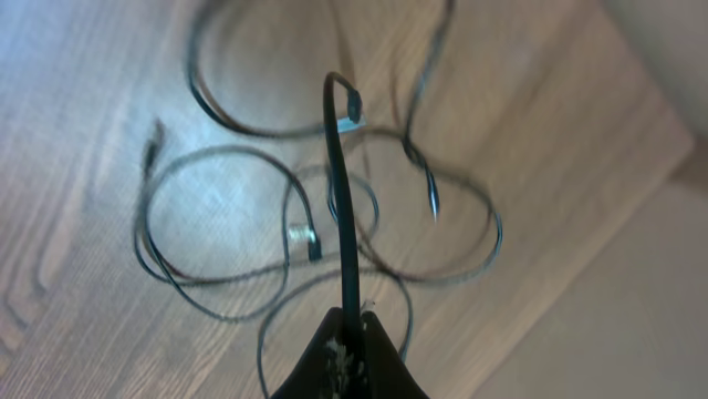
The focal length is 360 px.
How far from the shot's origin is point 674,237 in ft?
1.41

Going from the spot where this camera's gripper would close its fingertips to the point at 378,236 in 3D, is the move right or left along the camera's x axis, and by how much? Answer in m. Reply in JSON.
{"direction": "right", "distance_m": 0.025}

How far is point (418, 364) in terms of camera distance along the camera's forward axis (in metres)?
0.47

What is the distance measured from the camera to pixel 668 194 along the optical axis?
45.3 cm

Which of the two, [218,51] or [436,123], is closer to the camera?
[218,51]

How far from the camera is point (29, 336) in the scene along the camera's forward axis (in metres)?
0.30

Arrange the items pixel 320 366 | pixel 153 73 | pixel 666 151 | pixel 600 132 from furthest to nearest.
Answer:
pixel 666 151, pixel 600 132, pixel 153 73, pixel 320 366

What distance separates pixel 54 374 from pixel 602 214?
0.61 meters

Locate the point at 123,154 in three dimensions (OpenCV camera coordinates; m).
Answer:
(-0.171, -0.034, 0.263)

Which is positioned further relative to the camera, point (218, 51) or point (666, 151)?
point (666, 151)

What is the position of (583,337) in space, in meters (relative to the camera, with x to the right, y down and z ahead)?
(0.294, 0.176, 0.458)

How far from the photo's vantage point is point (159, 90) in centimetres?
25.3

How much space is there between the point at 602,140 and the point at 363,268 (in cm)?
30.3

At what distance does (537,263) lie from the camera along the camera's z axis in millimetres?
452

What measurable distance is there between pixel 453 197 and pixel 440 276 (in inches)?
3.88

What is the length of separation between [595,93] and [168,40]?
397mm

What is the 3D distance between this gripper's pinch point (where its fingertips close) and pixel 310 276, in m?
0.27

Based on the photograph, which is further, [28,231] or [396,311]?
[396,311]

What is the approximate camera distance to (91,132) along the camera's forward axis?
0.825 ft

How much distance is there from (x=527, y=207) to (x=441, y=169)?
13.0 cm

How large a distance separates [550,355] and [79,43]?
59.3cm

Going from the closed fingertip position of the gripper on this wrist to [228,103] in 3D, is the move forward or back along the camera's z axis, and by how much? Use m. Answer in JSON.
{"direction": "forward", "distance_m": 0.175}

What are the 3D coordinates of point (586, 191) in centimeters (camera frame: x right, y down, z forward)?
(27.6, -1.1, 42.5)

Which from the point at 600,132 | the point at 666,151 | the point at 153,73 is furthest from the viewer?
the point at 666,151

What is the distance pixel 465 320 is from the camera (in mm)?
457

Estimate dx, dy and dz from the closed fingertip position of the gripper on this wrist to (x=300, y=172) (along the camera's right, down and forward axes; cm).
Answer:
(-4.6, -5.8, 21.4)

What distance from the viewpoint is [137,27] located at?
0.770 feet
